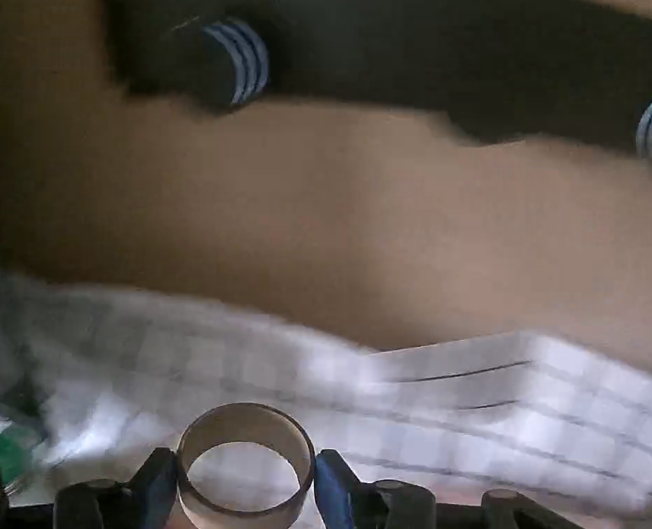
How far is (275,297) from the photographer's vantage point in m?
0.407

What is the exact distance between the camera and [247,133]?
1.112 feet

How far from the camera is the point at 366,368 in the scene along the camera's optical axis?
0.354 meters

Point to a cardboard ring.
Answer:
[245, 482]

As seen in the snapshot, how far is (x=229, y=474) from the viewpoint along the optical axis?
1.324 feet

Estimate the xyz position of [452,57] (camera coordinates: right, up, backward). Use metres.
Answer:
(0.072, 0.114, -0.263)

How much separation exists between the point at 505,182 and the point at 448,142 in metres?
0.043

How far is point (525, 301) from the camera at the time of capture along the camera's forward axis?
1.137 feet

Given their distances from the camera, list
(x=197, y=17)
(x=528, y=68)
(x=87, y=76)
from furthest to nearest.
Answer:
1. (x=87, y=76)
2. (x=197, y=17)
3. (x=528, y=68)

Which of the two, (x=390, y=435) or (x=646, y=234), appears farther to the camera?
(x=390, y=435)

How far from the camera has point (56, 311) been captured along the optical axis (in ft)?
1.485

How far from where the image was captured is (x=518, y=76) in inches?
10.06

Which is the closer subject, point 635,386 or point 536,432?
point 635,386

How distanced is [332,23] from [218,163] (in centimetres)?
13.5

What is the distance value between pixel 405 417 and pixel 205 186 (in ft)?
0.794

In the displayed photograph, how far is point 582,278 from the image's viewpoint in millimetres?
324

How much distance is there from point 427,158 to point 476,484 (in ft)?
0.897

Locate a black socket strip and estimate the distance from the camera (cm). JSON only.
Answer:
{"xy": [445, 44], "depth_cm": 25.9}

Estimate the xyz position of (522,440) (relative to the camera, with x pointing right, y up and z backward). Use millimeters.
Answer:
(167, -138, -390)
